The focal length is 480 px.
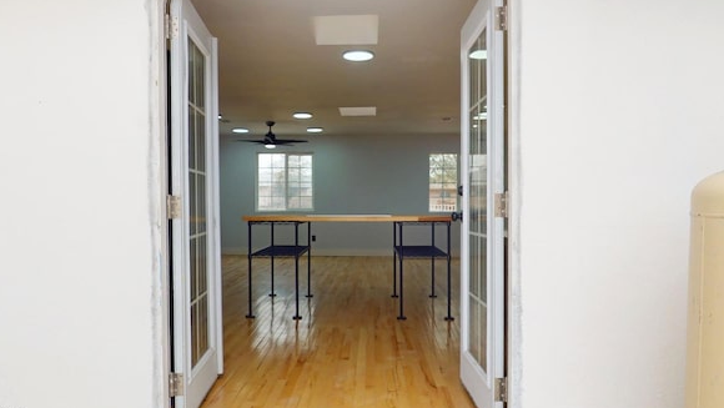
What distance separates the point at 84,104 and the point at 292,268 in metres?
5.63

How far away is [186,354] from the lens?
2117mm

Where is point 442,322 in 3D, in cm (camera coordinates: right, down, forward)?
(69, 102, 413)

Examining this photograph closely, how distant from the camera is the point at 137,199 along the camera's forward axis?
1.89 metres

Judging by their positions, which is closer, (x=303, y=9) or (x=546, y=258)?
(x=546, y=258)

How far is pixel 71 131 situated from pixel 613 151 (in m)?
2.13

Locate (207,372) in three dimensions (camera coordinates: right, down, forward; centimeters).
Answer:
(-81, 89, 249)

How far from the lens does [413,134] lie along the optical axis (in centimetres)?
881

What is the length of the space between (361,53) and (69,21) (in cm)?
214

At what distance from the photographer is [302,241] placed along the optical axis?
29.8 feet

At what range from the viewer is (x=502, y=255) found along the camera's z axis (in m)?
2.08

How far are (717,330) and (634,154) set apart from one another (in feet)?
2.52

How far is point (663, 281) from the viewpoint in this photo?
1.89 metres

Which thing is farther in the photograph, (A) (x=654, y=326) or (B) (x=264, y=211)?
(B) (x=264, y=211)

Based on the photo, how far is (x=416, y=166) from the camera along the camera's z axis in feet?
29.4

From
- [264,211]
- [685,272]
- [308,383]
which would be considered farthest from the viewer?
[264,211]

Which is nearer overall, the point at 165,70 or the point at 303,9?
the point at 165,70

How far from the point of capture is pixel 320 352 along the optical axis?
3.28 m

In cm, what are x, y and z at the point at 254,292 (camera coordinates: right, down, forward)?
(-123, 101, 543)

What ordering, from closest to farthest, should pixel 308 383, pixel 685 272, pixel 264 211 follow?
pixel 685 272, pixel 308 383, pixel 264 211

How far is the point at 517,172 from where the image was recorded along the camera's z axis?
1893mm

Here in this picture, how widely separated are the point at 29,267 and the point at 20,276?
2.0 inches

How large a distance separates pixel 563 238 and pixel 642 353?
54cm
